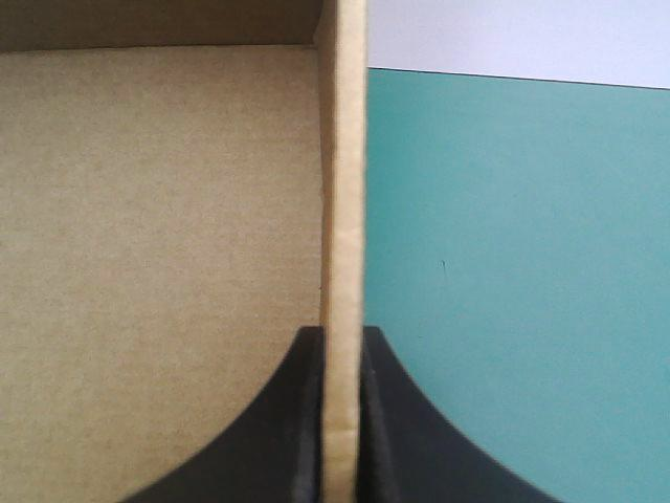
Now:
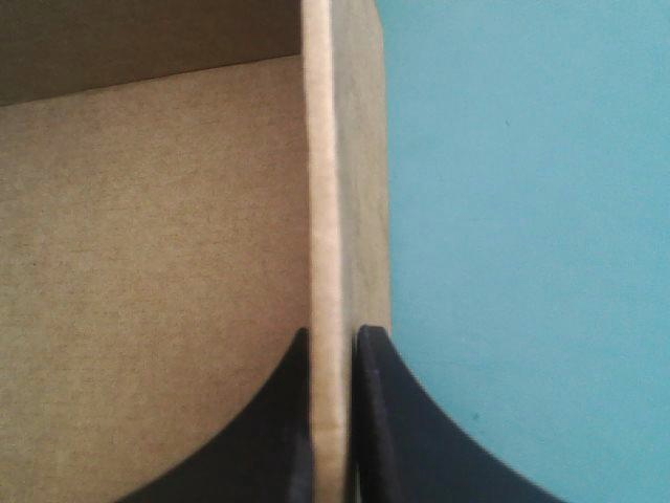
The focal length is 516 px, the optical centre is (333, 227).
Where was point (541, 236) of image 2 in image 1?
[459, 348]
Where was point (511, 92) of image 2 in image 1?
[435, 240]
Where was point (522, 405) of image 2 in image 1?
hidden
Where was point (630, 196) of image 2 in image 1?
[527, 315]
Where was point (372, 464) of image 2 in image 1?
on the gripper
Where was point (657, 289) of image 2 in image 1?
[551, 390]
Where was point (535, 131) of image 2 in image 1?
[453, 268]
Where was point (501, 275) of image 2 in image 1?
[428, 380]
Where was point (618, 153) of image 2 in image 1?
[516, 283]
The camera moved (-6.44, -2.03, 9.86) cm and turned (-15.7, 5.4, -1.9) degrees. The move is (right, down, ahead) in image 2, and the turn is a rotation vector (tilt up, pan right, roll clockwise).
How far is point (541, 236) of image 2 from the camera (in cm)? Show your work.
Match in image 1: (459, 348)
Lens distortion: small
With the camera's turn undone = (459, 348) rotated by (15.7, -5.4, 1.9) degrees = (404, 207)
Parallax in x = 404 - 541 = -137 px
Pixels from centre = 404 - 333 = 71 px
Depth = (focal length * move right - pixels from centre * move ahead) / parallax = (516 * (-6.44) - 71 * 9.86) / (-137) = (-3323.04 - 700.06) / (-137) = -4023.1 / (-137) = 29.4 cm
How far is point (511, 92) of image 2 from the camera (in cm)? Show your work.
Match in image 1: (435, 240)
Lens distortion: small
With the camera's turn undone = (435, 240) rotated by (15.7, -5.4, 1.9) degrees = (389, 99)
Parallax in x = 389 - 511 = -122 px
Pixels from centre = 389 - 333 = 56 px
Depth = (focal length * move right - pixels from centre * move ahead) / parallax = (516 * (-6.44) - 56 * 9.86) / (-122) = (-3323.04 - 552.16) / (-122) = -3875.2 / (-122) = 31.8 cm
